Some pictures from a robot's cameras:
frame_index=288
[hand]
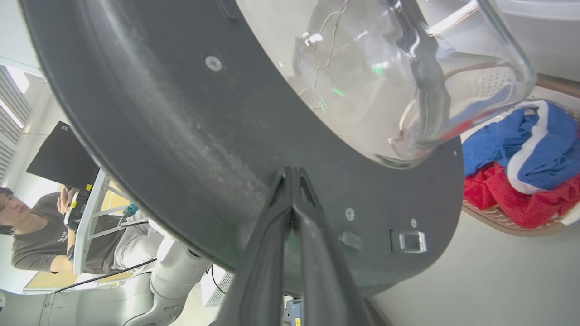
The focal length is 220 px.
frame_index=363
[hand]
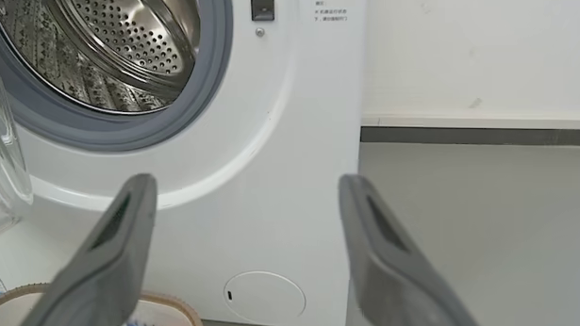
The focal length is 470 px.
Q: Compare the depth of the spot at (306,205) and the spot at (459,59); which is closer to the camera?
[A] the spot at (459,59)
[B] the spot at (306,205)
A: B
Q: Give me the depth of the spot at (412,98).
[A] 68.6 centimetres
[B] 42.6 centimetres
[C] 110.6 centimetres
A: C
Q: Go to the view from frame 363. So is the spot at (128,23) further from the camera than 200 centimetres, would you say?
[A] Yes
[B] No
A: B
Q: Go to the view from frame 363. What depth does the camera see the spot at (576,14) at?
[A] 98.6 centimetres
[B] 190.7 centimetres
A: A
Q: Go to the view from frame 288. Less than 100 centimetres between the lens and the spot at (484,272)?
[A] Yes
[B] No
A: A
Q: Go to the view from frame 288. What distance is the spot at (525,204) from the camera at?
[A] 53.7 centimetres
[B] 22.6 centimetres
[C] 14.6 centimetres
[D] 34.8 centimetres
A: D
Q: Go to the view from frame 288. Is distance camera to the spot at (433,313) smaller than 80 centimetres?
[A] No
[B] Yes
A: B
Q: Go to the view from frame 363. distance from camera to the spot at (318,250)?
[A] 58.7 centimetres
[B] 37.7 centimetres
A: A
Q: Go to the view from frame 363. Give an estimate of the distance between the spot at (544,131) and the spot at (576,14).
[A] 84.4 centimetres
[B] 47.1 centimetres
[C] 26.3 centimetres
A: C
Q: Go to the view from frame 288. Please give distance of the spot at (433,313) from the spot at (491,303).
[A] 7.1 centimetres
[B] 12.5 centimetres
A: B
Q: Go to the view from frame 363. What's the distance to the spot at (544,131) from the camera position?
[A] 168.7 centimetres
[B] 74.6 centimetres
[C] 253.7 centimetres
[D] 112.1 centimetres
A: D
